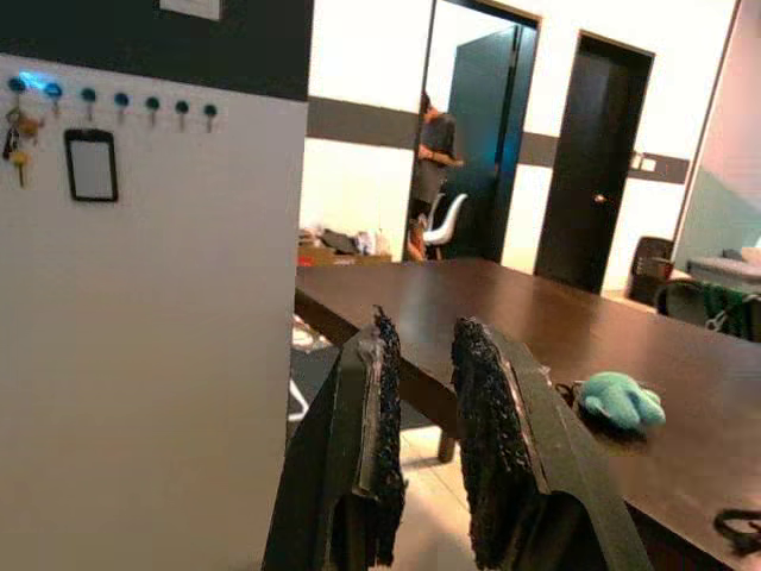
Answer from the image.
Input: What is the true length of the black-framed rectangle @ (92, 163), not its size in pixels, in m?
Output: 0.093 meters
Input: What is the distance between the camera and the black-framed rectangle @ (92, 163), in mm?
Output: 621 millimeters
